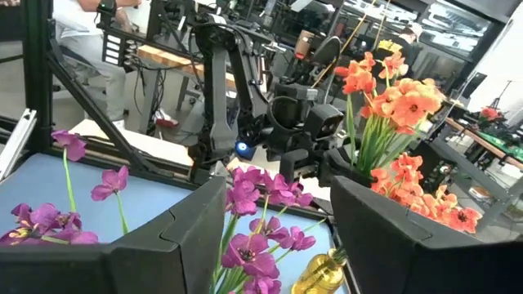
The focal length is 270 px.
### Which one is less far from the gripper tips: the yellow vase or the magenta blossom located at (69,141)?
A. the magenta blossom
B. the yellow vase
A

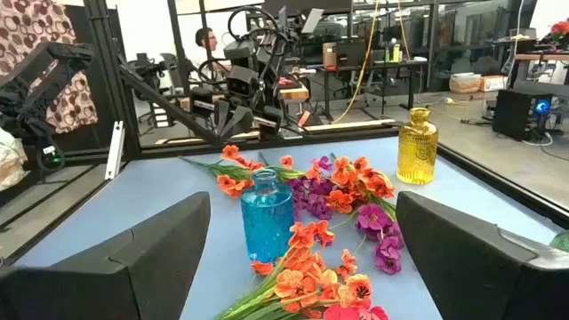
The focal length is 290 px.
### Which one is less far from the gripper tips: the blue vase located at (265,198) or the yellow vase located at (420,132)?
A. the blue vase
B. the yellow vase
A

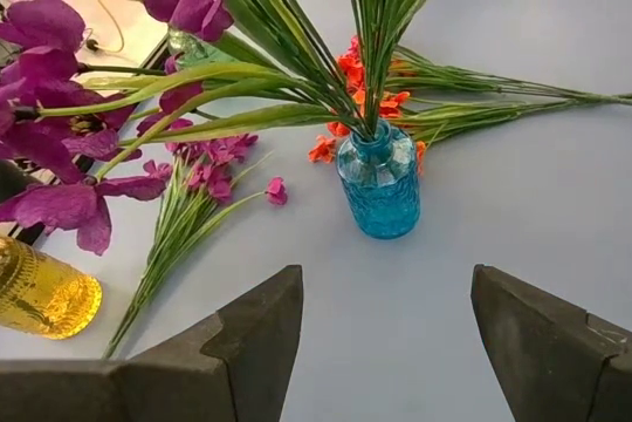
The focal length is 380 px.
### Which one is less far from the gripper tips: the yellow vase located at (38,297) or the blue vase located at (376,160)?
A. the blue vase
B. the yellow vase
A

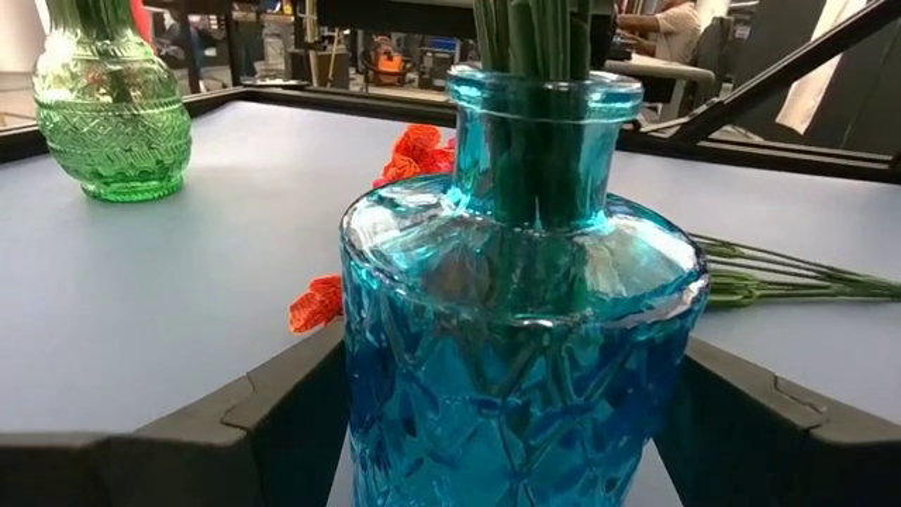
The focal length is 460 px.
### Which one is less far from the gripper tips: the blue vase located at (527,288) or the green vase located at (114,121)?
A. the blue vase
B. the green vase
A

